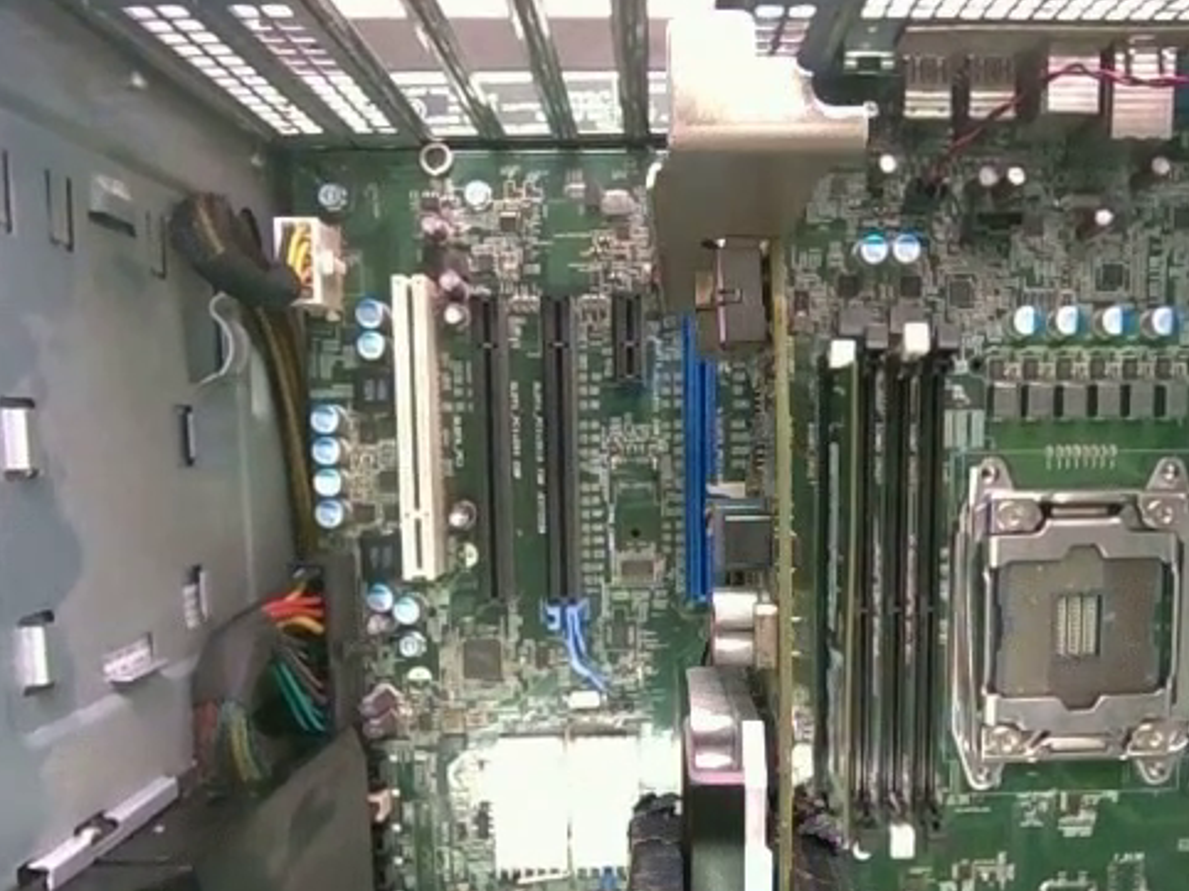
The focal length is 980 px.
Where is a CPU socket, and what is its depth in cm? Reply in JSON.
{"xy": [1076, 608], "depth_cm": 29.7}
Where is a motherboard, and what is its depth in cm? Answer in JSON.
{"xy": [1081, 314], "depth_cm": 28.8}
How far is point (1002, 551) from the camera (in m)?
0.291
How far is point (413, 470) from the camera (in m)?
0.278
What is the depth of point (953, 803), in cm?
30.6
